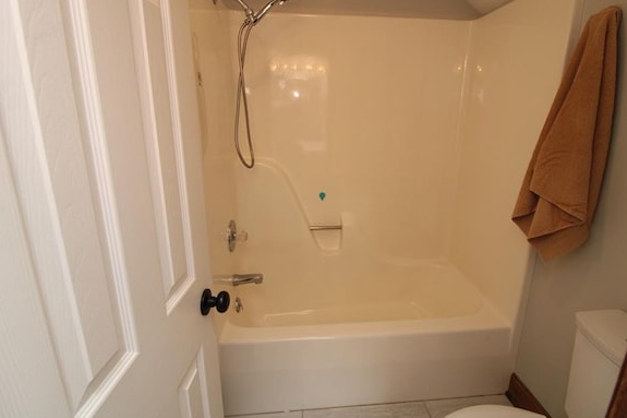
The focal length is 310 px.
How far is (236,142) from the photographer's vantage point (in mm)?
1744

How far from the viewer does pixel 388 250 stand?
2.10 metres

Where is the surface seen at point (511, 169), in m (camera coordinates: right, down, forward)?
(0.93, -0.18, 1.43)

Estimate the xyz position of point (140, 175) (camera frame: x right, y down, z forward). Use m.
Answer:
(-0.28, -0.06, 0.53)

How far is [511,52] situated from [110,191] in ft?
5.65

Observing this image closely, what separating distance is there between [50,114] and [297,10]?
5.61 ft

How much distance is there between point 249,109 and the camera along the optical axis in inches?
72.8

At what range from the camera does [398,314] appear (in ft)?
6.65

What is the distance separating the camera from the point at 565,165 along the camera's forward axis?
103 centimetres

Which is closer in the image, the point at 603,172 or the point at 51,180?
the point at 51,180

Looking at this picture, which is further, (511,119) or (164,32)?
(511,119)

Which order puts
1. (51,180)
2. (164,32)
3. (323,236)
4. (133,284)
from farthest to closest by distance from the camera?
(323,236) → (164,32) → (133,284) → (51,180)

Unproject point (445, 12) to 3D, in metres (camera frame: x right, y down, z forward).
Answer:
(0.76, -1.13, 1.76)

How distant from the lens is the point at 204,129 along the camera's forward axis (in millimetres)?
1281

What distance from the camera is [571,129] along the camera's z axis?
102 centimetres

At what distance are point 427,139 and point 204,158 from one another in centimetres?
136

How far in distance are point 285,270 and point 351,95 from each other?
117 cm

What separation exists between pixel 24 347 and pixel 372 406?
1.55 meters

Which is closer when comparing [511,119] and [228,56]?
[511,119]

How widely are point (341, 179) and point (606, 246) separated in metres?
1.30

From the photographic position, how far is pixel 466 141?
1893 millimetres

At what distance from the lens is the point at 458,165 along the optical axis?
198cm

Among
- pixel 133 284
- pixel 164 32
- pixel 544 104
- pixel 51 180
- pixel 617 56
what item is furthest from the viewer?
pixel 544 104
